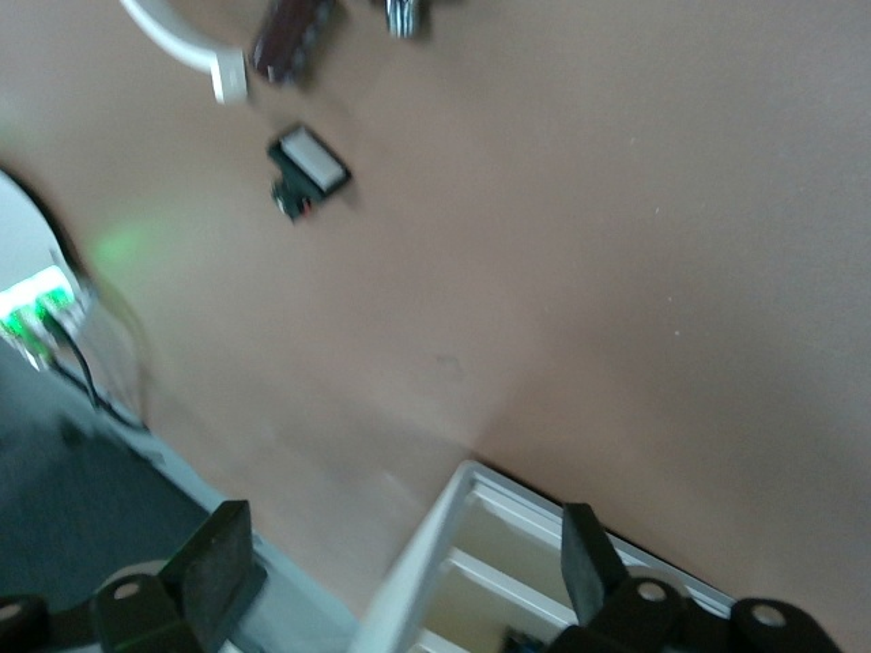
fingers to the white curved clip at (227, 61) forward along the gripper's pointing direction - 19.2 cm
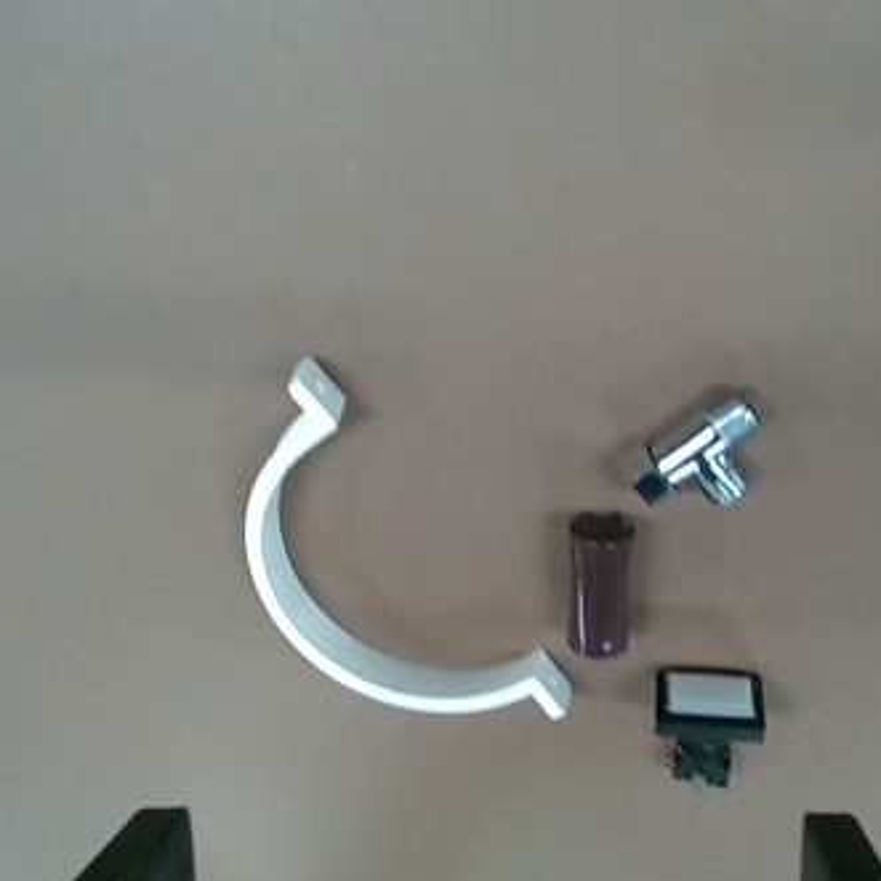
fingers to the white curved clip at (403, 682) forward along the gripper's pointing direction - 32.8 cm
